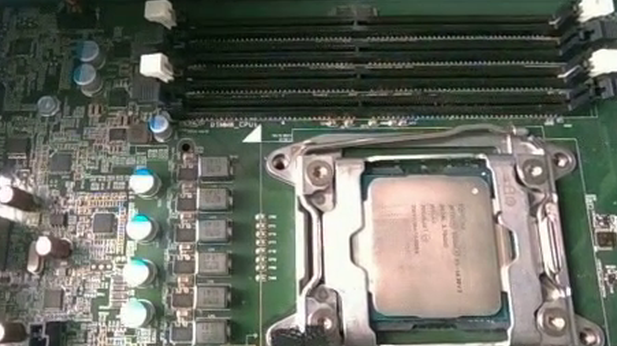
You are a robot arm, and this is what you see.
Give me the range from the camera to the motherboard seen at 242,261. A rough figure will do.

17 cm

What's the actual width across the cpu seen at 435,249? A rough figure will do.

4 cm

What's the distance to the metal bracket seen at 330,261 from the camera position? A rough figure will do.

17 cm

